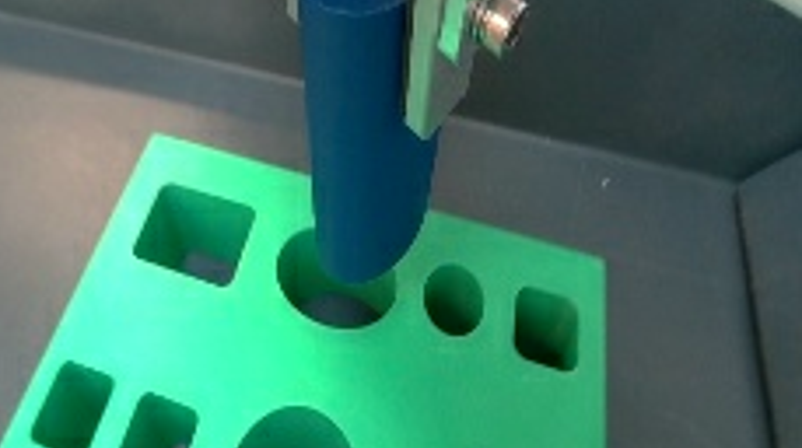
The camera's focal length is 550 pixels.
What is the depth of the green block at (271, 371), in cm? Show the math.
Actual size: about 23.6 cm
Opposite edges: (40, 371), (604, 371)
Size in pixels = 604 - 40 = 564 px
Depth = focal length * actual size / size in pixels = 550 * 23.6 / 564 = 23.0 cm
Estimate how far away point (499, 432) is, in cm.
21.2
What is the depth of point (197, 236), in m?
0.301
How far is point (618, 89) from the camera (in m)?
0.314
